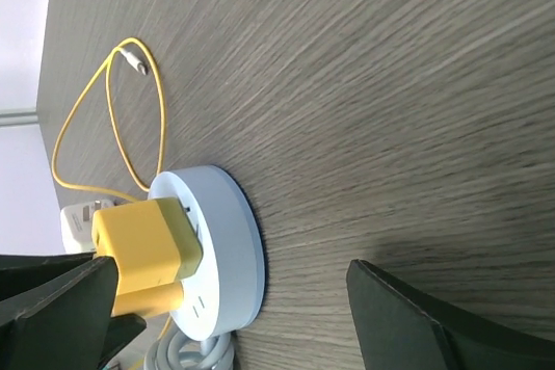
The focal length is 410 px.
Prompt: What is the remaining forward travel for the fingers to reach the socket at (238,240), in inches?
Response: 1.6 in in the pointing direction.

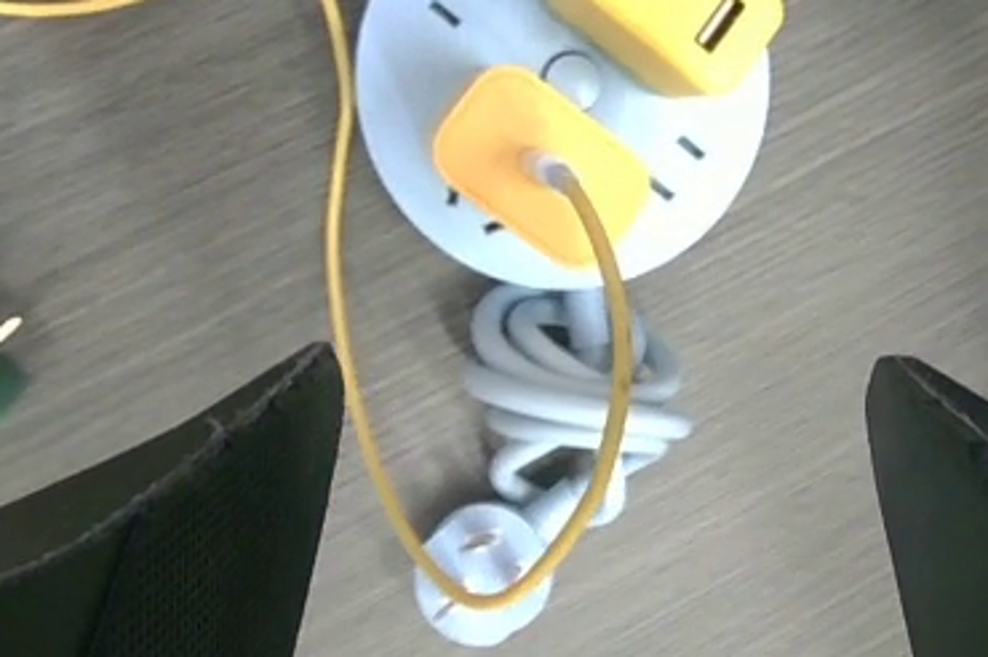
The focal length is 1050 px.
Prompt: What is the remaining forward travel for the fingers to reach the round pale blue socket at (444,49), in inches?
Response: 4.2 in in the pointing direction.

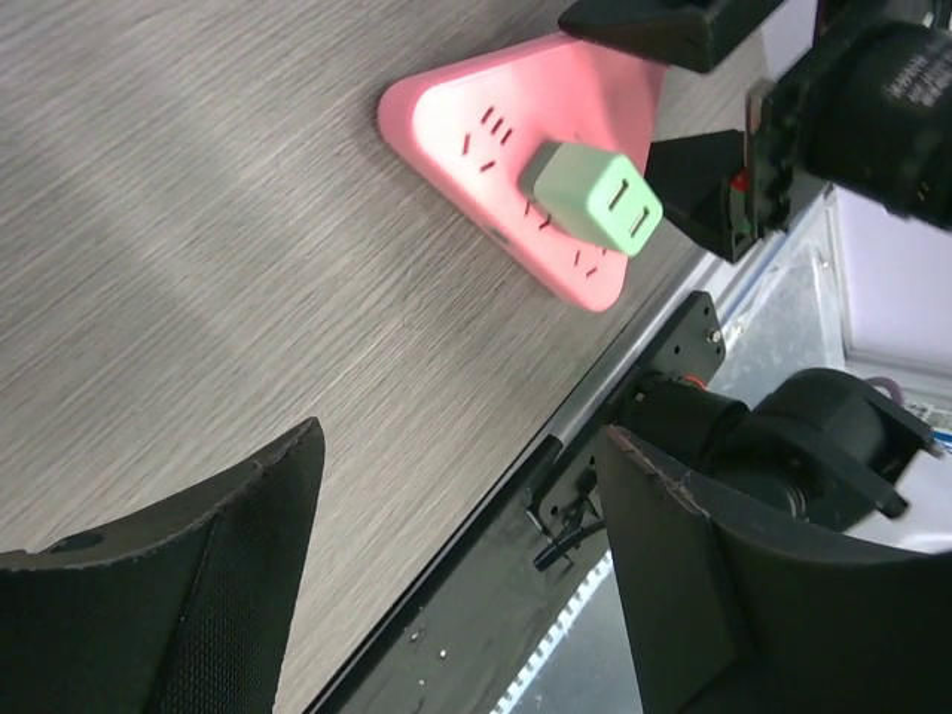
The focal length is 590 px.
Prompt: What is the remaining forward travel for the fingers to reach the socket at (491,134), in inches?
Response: 5.2 in in the pointing direction.

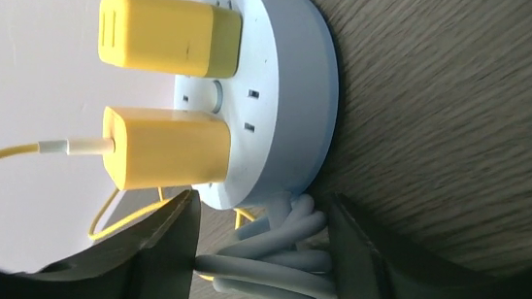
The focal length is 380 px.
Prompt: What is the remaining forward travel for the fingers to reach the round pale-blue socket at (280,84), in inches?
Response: 0.6 in in the pointing direction.

